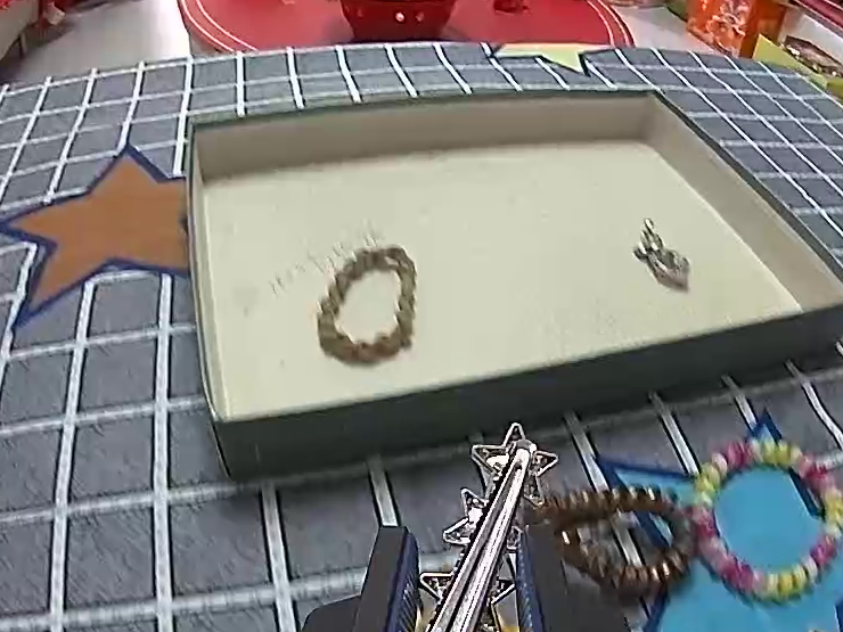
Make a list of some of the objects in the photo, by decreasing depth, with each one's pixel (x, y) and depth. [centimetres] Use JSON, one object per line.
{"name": "small silver charm", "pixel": [670, 267], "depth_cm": 33.4}
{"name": "brown beaded bracelet", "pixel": [335, 344], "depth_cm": 27.5}
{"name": "brown beaded bracelet", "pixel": [565, 514], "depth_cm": 23.2}

